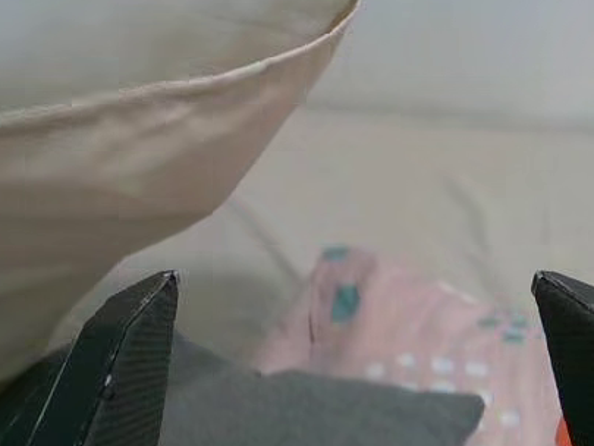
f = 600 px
From the camera's viewpoint, is point (294, 357) closer in than point (78, 342)?
a) Yes
b) No
b
please estimate depth for point (148, 383)
a) 16.8 centimetres
b) 9.2 centimetres
b
What's the z-distance of point (46, 402) from the camera?
a) 7.7 centimetres
b) 3.6 centimetres
c) 16.5 centimetres
a
Estimate, in the real 3D scene, the distance from point (294, 357) to point (377, 390).
a) 9.5 centimetres
b) 87.3 centimetres
c) 19.9 centimetres
d) 41.7 centimetres
c
Point (489, 275) and point (377, 390): which is further from the camera?
a) point (377, 390)
b) point (489, 275)
b
Estimate the distance that separates point (489, 275) and point (148, 383).
a) 60.4 centimetres
b) 94.0 centimetres
c) 38.8 centimetres
d) 146.4 centimetres
a
What's the distance from my viewpoint to point (550, 263)?
a) 138.7 centimetres
b) 293.9 centimetres
c) 65.4 centimetres
d) 622.9 centimetres
c
So how far is point (46, 402) from point (550, 263)?
a) 65.8 centimetres
b) 114.1 centimetres
c) 37.9 centimetres
a
